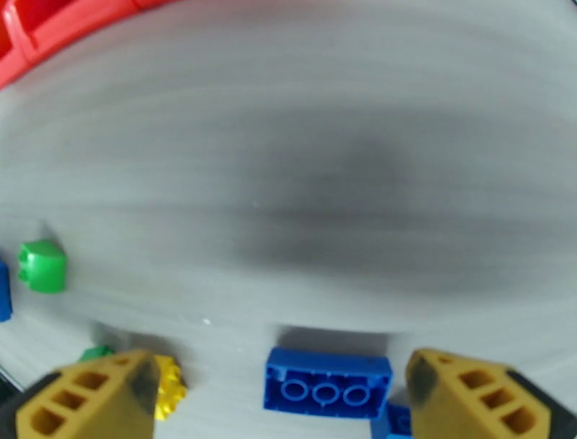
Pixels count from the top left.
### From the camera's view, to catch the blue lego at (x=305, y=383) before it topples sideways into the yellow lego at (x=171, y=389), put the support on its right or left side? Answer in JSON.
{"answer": "left"}

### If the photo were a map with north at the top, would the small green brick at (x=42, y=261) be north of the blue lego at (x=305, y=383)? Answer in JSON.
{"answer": "yes"}

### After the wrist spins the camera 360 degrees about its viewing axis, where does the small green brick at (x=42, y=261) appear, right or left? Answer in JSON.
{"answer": "left"}

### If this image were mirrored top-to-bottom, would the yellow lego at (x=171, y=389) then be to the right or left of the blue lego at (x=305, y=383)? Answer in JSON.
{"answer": "left"}

